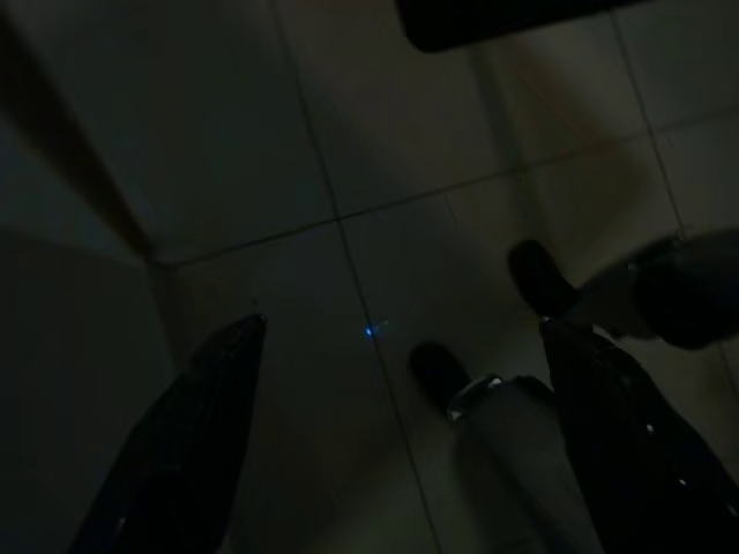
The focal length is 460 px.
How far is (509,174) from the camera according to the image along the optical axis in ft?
2.533

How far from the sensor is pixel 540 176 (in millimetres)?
783

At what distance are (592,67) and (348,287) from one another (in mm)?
604

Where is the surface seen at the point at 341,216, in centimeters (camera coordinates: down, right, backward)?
(-9.5, -4.1, -71.5)

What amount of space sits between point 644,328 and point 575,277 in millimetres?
311

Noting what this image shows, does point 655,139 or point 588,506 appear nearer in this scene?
point 588,506

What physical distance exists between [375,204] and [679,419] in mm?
666

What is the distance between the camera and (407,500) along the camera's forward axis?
0.700 meters

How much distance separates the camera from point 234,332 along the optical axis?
99 millimetres

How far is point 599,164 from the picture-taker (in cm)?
80.8

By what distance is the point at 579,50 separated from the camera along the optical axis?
830mm

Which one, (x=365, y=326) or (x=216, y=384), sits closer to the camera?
(x=216, y=384)

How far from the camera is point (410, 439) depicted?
27.70 inches

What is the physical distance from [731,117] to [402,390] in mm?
799

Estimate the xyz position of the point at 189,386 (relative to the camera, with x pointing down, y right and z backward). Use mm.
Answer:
(19, -31, -81)

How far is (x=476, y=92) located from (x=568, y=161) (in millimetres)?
199

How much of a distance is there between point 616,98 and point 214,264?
0.756 m

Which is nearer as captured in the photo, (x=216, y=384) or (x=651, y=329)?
(x=216, y=384)

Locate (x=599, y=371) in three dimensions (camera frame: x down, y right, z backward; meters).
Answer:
(0.017, 0.043, -0.085)

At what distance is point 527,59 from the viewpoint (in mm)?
811

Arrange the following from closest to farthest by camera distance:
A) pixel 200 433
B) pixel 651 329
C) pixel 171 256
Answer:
1. pixel 200 433
2. pixel 651 329
3. pixel 171 256

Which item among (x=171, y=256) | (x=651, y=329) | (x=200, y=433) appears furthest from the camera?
(x=171, y=256)

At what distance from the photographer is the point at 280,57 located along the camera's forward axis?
2.402ft
